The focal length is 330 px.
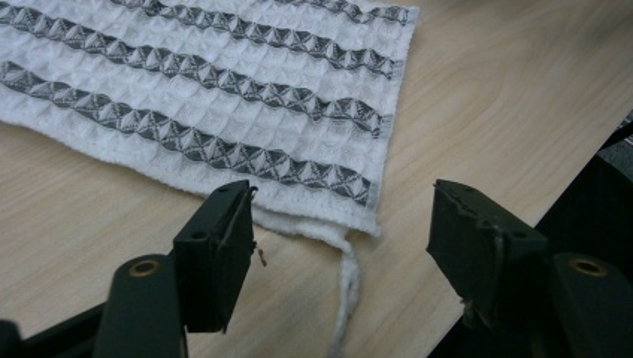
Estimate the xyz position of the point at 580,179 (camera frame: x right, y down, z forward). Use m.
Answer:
(0.119, 0.000, 0.146)

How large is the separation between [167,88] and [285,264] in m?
0.09

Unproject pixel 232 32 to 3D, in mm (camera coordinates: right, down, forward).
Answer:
(-42, -73, 160)

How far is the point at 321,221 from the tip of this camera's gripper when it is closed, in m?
0.01

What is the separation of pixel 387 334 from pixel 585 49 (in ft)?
0.64

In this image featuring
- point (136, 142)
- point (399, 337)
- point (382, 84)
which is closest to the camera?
point (399, 337)

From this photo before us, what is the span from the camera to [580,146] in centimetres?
15.1

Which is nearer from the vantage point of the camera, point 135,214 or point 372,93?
point 135,214

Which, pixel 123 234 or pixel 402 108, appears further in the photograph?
pixel 402 108

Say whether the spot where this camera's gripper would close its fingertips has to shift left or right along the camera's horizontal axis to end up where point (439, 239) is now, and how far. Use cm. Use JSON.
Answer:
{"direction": "right", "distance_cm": 2.5}

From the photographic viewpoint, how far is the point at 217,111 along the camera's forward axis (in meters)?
0.14

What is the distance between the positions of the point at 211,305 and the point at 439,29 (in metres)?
0.18

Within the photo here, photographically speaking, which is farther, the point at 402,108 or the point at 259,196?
the point at 402,108

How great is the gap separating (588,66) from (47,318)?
10.60 inches

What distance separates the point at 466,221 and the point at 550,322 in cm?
2.5

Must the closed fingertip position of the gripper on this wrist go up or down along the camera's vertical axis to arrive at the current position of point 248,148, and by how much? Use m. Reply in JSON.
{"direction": "up", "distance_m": 0.020}

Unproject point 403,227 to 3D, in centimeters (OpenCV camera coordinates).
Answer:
(3.4, 1.9, 12.6)

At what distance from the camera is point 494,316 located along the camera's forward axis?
0.225 feet

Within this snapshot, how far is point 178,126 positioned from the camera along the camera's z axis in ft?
0.44

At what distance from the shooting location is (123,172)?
0.13 metres

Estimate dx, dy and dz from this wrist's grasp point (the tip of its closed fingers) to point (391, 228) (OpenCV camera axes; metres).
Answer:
(0.020, 0.012, 0.012)

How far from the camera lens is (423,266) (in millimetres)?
120

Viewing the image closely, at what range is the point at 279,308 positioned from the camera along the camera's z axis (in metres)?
0.11

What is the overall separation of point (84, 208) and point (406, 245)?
12.3cm

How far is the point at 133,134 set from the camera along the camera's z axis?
13.1 cm

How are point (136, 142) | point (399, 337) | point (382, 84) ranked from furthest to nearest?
point (382, 84)
point (136, 142)
point (399, 337)

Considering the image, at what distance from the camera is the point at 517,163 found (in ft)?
0.47
